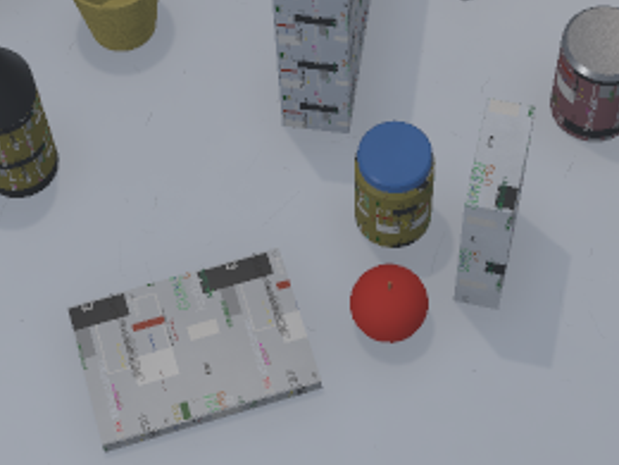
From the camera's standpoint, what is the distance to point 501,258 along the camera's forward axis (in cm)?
133.6

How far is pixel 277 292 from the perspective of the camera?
1.418 metres

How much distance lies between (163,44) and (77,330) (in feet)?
0.956

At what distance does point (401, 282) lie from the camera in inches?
54.10

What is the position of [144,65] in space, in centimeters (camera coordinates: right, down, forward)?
(-14.9, -15.0, 153.8)

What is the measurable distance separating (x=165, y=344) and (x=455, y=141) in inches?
12.30

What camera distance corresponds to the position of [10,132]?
4.540ft

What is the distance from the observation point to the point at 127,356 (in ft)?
4.582

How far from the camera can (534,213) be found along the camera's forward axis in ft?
4.796

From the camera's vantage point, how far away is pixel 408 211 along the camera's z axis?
1.386 m

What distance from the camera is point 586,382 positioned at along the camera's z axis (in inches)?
54.87

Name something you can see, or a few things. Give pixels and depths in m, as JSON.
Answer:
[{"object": "can", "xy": [598, 72], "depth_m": 1.394}, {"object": "jar", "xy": [394, 184], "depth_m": 1.350}]

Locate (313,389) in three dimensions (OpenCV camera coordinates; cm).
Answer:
(0.3, 12.7, 139.5)
